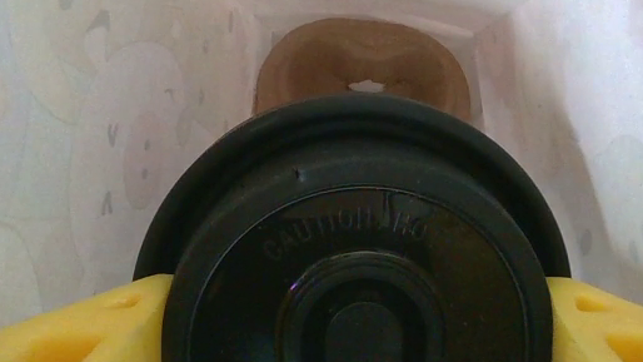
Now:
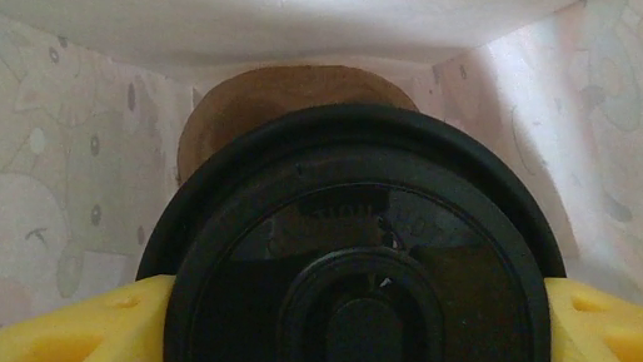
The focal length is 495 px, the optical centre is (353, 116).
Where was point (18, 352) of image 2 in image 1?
on the gripper
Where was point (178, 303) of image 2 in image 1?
on the gripper
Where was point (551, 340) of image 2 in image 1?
on the gripper
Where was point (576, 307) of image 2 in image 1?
on the gripper
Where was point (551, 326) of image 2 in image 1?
on the gripper
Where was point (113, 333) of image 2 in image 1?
on the gripper
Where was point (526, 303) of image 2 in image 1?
on the gripper
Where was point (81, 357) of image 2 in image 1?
on the gripper
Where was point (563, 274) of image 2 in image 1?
on the gripper
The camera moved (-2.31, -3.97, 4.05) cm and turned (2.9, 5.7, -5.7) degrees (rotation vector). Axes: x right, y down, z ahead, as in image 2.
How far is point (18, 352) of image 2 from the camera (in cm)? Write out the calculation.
Same point in image 1: it moves with the camera, so can't triangulate
Depth by eye ~ 6.8 cm
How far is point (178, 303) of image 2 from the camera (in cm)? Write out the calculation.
Same point in image 1: it moves with the camera, so can't triangulate
Depth by eye ~ 8.0 cm
